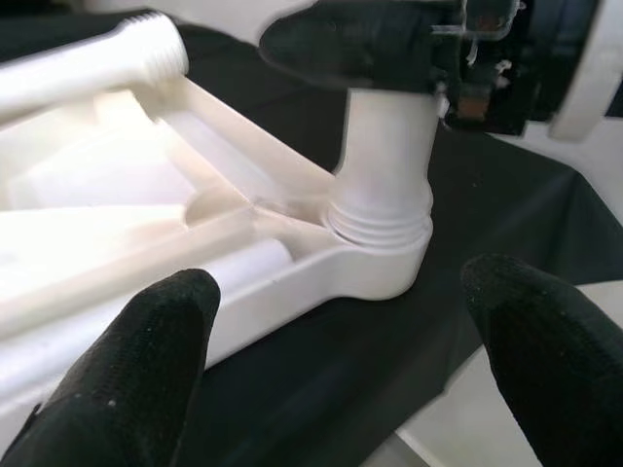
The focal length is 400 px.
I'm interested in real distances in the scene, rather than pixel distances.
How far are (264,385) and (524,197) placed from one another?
0.242 meters

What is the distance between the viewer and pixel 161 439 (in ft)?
0.213

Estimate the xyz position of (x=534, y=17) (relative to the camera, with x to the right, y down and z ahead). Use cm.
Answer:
(6.4, -6.4, 11.5)

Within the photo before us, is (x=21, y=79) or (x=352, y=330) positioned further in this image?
(x=21, y=79)

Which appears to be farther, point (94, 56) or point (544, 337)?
point (94, 56)

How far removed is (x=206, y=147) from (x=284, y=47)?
0.185 m

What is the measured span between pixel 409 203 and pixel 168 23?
0.300 metres

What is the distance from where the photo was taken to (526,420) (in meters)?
0.077

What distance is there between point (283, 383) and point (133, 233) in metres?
0.125

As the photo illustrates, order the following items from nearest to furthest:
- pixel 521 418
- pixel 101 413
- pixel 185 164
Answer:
pixel 101 413 → pixel 521 418 → pixel 185 164

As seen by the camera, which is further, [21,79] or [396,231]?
[21,79]

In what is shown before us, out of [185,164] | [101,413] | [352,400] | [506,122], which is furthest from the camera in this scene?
[185,164]

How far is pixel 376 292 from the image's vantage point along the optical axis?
220 mm

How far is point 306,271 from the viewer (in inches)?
8.02

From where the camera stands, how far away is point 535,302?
75mm

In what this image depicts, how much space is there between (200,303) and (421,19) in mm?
109

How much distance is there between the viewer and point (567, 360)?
66 mm

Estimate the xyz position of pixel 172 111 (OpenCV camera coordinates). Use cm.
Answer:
(-12.8, -11.3, 35.9)

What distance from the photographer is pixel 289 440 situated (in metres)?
0.172

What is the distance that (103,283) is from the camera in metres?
0.200

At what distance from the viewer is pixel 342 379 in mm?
193

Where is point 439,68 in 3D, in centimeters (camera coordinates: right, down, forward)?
(4.3, -5.7, 13.5)

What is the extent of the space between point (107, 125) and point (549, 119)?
341mm
